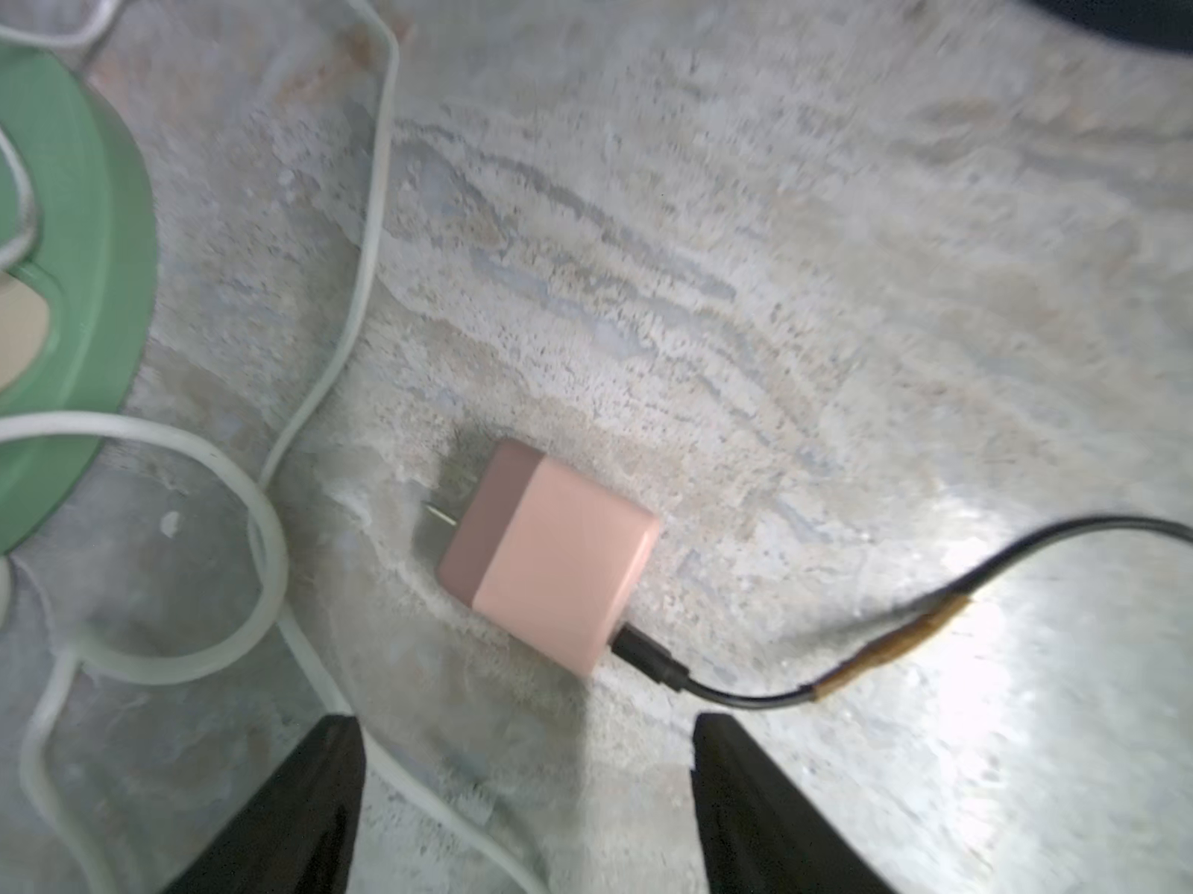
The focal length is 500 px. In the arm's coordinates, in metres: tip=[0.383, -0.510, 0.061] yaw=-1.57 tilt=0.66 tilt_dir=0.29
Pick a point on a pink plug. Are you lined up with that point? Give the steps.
Pink plug: pixel (551, 553)
Going straight down, the gripper lands at: (565, 669)
Offset right in the image ≈ 0.001 m
Offset up in the image ≈ 0.032 m
Image right, in the arm's axes = (cos(yaw), sin(yaw)) = (cos(-1.57), sin(-1.57)) = (0.001, -1.000)
Image up, in the arm's axes = (-sin(yaw), cos(yaw)) = (1.000, 0.001)
Move = offset right * image right + offset up * image up = 0.001 * (0.001, -1.000) + 0.032 * (1.000, 0.001) = (0.032, -0.001) m
Goal = tip + move = (0.383, -0.510) + (0.032, -0.001) = (0.415, -0.511) m
Distance to move = sqrt(0.032^2 + (-0.001)^2) = 0.032 m
Lined up (within 0.02 m)? 0.032 >= 0.02, so no
